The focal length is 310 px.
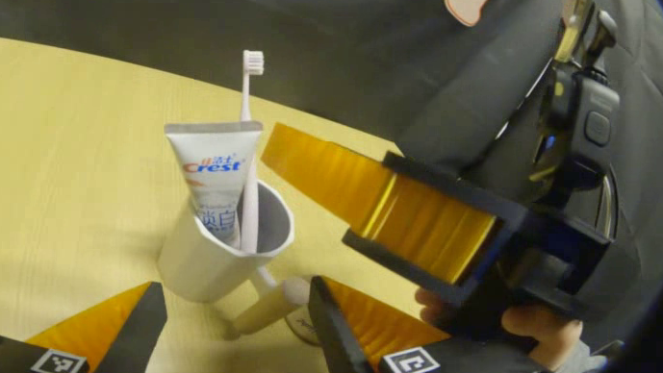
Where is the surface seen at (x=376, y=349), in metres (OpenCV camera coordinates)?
(0.020, 0.064, 0.094)

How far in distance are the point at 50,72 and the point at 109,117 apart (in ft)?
0.553

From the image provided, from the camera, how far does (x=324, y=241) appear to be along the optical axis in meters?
0.444

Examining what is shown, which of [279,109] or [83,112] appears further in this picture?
[279,109]

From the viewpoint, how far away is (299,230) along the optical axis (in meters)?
0.426

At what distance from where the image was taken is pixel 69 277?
7.45 inches

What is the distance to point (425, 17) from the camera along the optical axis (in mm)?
547

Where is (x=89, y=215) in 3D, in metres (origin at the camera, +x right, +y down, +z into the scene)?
(-0.236, 0.041, 0.236)

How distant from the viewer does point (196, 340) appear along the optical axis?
0.229 metres

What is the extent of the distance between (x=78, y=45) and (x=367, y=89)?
1.997 ft

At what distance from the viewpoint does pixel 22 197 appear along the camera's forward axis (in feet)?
0.631

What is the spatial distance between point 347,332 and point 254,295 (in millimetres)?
218

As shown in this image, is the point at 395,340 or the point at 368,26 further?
the point at 368,26

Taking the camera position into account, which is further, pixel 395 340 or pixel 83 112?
pixel 83 112

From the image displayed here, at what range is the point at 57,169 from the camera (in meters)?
0.239

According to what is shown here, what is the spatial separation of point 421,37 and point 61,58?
28.21 inches

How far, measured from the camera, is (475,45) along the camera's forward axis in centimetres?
58.1

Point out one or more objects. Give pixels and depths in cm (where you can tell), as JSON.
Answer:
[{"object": "cup", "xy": [212, 264], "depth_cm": 19.6}, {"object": "white soft toothpaste tube", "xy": [216, 174]}]
